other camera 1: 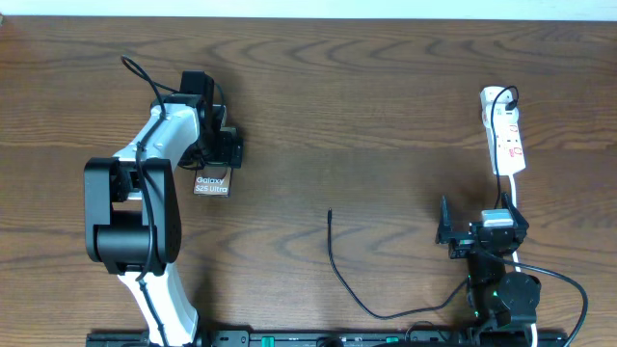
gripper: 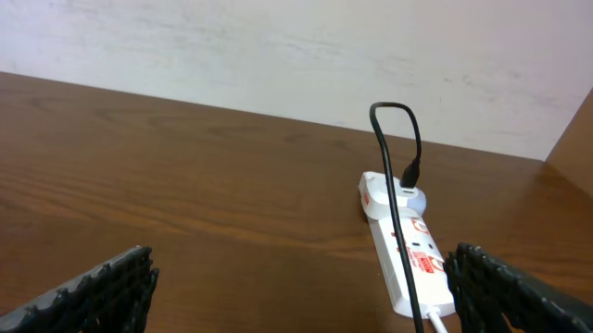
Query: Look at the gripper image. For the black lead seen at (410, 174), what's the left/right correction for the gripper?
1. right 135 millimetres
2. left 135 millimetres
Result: 1. right 135 millimetres
